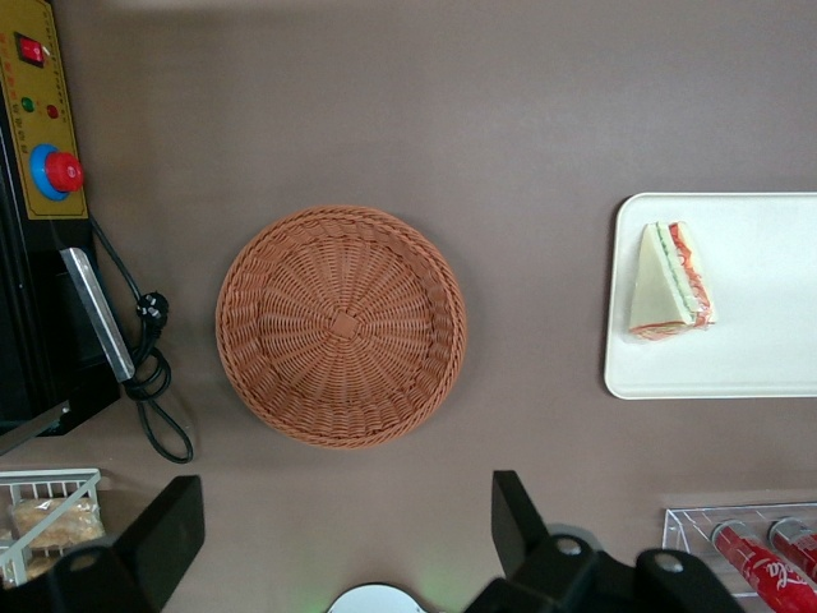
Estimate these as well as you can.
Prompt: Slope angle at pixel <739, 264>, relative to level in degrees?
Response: About 0 degrees.

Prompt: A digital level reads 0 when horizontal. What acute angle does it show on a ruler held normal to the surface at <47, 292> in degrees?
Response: About 1 degree.

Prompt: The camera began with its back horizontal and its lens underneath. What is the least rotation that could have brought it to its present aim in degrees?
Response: About 11 degrees.

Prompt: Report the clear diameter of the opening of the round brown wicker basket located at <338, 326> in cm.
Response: About 27 cm.

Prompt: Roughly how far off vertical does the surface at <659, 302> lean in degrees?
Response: About 2 degrees.

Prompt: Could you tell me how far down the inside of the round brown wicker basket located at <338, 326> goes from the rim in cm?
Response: About 5 cm.

